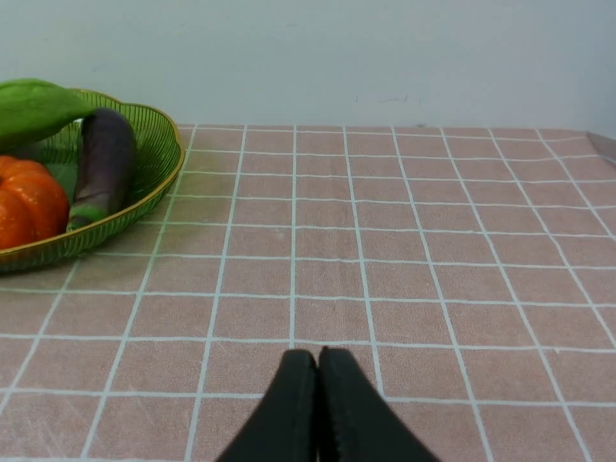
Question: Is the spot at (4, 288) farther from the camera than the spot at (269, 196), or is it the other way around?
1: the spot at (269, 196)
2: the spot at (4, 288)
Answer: 1

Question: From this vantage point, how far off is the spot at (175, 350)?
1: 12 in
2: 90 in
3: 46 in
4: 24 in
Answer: 1

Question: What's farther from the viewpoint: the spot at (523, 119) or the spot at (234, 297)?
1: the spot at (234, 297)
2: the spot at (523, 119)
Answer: 2

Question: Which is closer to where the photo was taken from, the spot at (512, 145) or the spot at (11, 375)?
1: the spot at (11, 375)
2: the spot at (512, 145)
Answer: 1

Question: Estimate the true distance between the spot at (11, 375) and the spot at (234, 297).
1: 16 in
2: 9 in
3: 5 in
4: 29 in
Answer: 3

